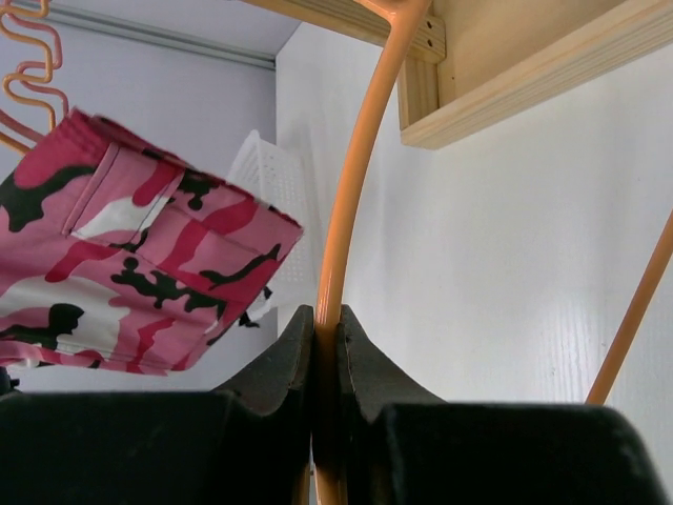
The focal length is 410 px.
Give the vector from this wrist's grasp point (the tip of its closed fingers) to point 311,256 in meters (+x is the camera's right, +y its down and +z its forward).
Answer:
(-0.043, -0.020, 0.632)

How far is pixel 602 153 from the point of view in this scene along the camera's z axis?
318mm

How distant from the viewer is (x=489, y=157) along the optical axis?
41.5 centimetres

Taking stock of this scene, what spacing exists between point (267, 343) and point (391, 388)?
990 mm

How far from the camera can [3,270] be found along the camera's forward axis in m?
0.364

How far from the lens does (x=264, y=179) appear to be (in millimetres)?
747

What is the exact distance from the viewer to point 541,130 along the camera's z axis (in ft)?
1.198

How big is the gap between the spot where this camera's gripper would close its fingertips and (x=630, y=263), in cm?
26.7

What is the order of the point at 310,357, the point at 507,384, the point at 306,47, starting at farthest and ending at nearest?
the point at 306,47, the point at 507,384, the point at 310,357

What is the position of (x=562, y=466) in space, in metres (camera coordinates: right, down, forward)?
(0.017, 0.016, 0.031)

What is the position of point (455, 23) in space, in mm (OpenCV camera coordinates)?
(132, -256, 451)

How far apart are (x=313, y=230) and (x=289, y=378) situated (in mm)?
701

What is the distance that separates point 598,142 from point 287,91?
2.393ft

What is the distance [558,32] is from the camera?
13.58 inches

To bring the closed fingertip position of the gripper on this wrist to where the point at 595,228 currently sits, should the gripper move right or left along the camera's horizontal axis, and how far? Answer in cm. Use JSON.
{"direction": "right", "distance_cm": 20.8}

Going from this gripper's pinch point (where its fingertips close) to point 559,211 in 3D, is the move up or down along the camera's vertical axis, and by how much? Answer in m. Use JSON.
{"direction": "up", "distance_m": 0.058}

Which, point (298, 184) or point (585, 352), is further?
point (298, 184)

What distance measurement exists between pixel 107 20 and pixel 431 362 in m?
0.944

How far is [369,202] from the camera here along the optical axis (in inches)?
23.98

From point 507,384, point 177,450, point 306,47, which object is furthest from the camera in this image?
point 306,47

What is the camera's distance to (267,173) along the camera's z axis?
2.490ft

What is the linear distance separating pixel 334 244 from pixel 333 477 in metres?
0.061

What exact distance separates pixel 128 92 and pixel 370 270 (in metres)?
0.702

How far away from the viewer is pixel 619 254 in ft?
1.002

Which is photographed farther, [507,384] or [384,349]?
[384,349]

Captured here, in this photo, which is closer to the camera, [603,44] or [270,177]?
[603,44]

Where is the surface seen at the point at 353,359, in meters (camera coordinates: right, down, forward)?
(0.004, 0.024, 0.097)
